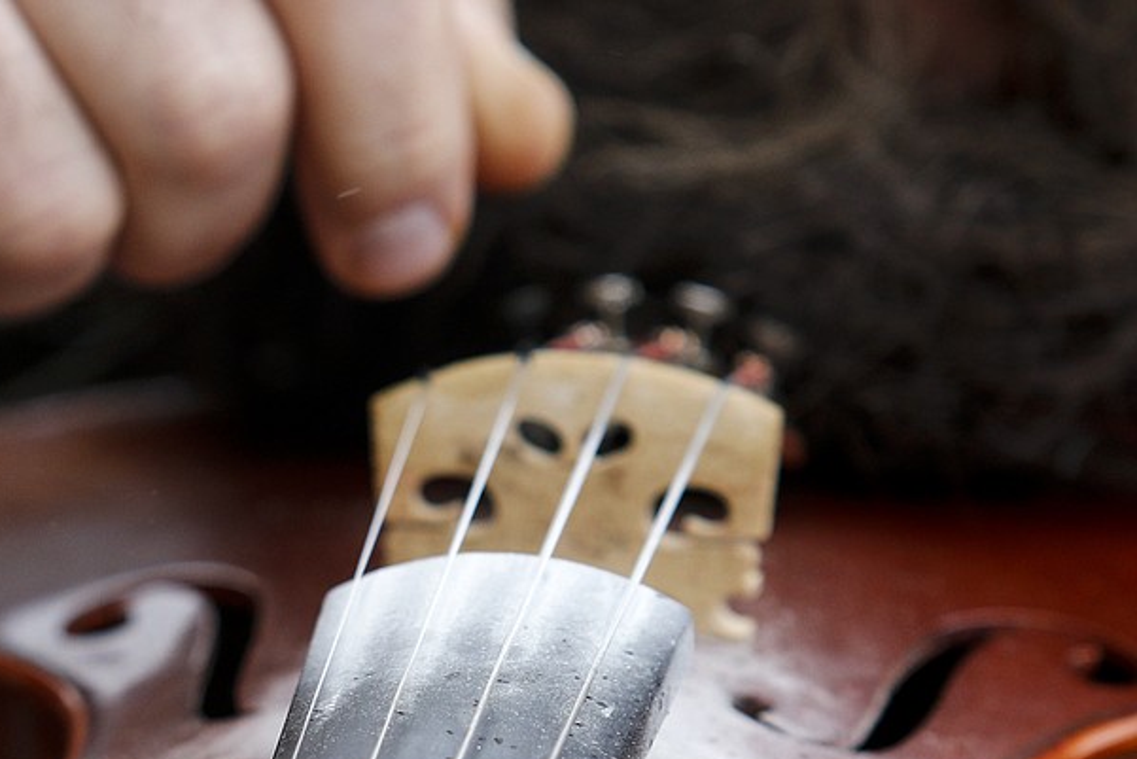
Relative to the camera, is the violin bridge at 613,483 nearer than point 1094,42? Return a boolean. Answer: True
How far do you reckon point 381,122 is from point 91,63? Roughly is fine. Answer: ~3 centimetres
does the camera sit more than 40 centimetres from point 154,547
Return a boolean. Answer: False
Is point 91,63 at less than 16 centimetres from the camera? Return a boolean. Answer: False
